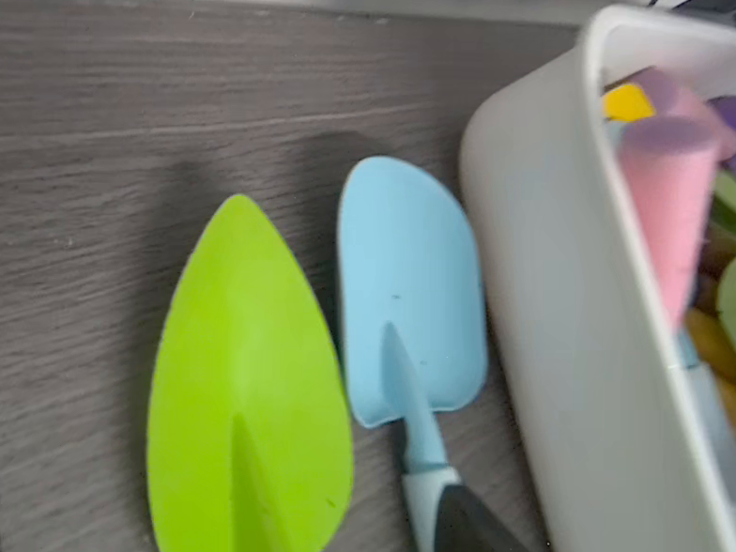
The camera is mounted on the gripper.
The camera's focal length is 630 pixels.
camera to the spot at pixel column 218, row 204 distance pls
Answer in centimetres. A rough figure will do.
20
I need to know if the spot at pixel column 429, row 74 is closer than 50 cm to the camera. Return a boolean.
true
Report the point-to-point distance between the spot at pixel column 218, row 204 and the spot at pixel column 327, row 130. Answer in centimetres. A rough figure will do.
6
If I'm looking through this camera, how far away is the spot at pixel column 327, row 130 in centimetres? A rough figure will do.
24
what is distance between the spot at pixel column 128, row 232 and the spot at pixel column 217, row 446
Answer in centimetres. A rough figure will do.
6
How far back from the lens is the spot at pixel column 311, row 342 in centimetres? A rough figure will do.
20
